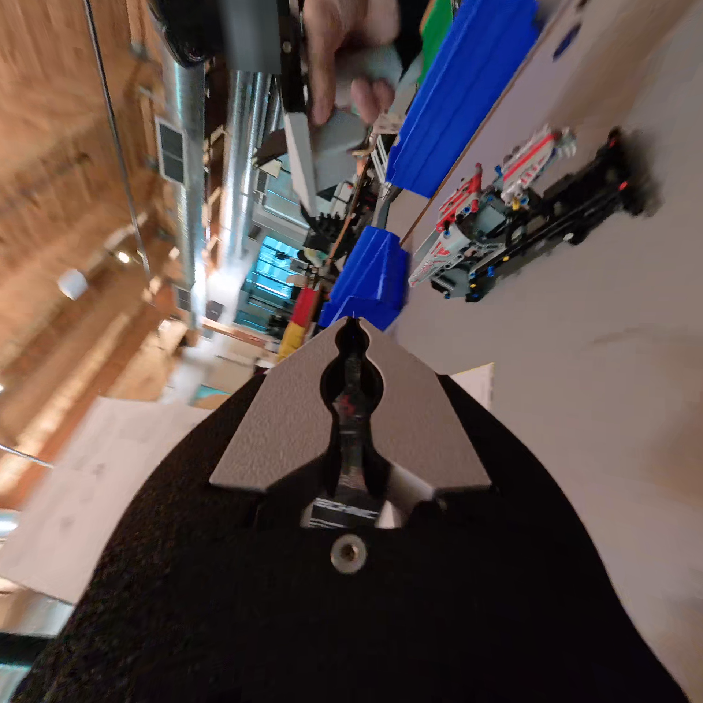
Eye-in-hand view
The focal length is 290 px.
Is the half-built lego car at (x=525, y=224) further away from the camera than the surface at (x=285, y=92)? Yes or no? yes
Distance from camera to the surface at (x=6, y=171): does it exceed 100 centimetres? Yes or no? yes
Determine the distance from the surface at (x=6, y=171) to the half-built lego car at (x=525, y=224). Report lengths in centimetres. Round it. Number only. 346
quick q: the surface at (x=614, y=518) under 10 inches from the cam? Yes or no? yes
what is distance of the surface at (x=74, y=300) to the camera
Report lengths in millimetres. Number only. 3807
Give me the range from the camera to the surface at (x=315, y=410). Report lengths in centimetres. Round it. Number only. 8
